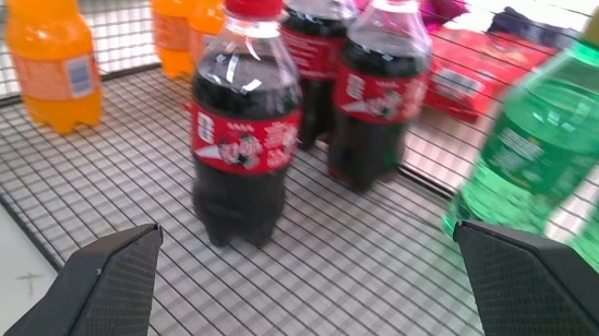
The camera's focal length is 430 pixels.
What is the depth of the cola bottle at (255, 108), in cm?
23.9
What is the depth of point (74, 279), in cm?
7.0
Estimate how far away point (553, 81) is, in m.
0.23
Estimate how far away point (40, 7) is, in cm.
30.5
